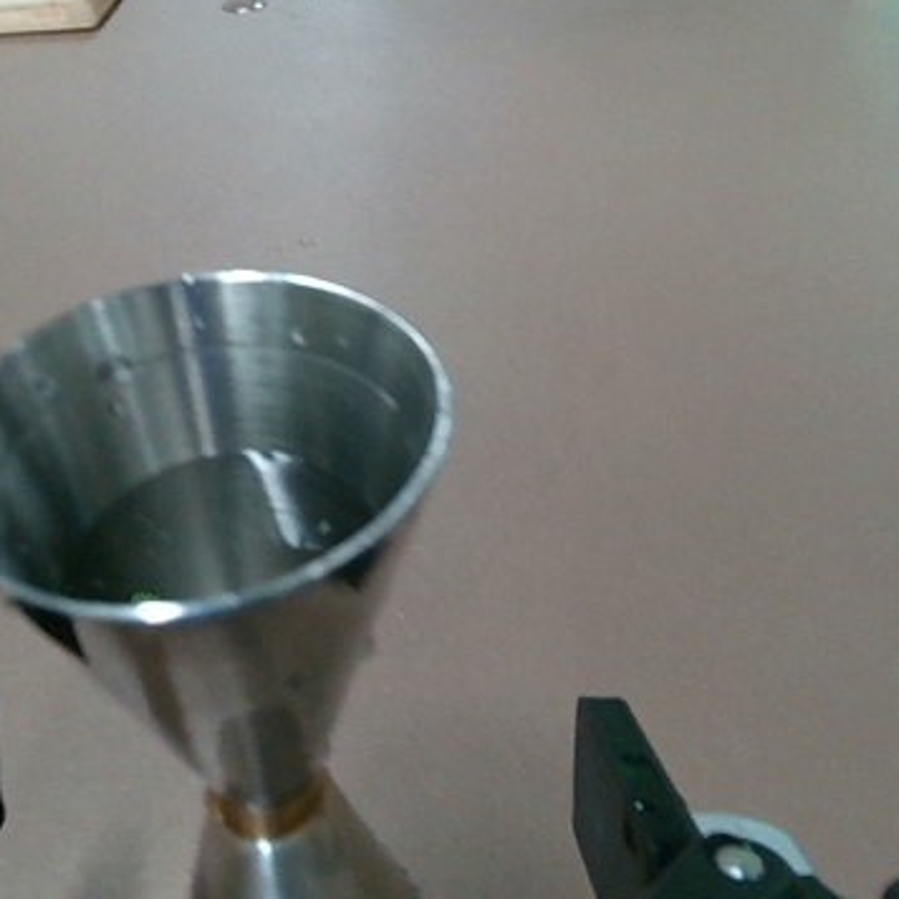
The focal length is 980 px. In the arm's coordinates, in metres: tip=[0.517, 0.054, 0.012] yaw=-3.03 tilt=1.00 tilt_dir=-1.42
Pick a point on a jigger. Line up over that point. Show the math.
Jigger: at (198, 536)
Going straight down, the gripper lands at: (291, 713)
Error right in the picture: about -0.003 m
Error up in the picture: about -0.017 m (measured parallel to the ground, though from here the point appears above the landing spot)
Picture right, in the arm's axes = (cos(yaw), sin(yaw)) = (cos(-3.03), sin(-3.03)) = (-0.994, -0.111)
Picture up, in the arm's axes = (-sin(yaw), cos(yaw)) = (0.111, -0.994)
Move = error right * picture right + error up * picture up = -0.003 * (-0.994, -0.111) + (-0.017) * (0.111, -0.994) = (0.001, 0.017) m
New position = tip + move = (0.517, 0.054) + (0.001, 0.017) = (0.518, 0.071) m
Distance to move = sqrt(0.001^2 + 0.017^2) = 0.017 m
Lined up to begin with (within 0.02 m)? 0.017 < 0.02, so yes
